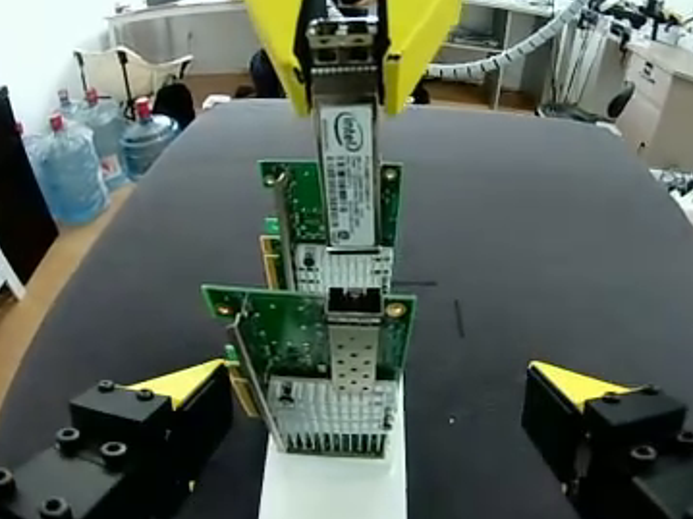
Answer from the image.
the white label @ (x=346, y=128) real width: 1.5 centimeters
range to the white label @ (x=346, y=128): 11.0 centimeters
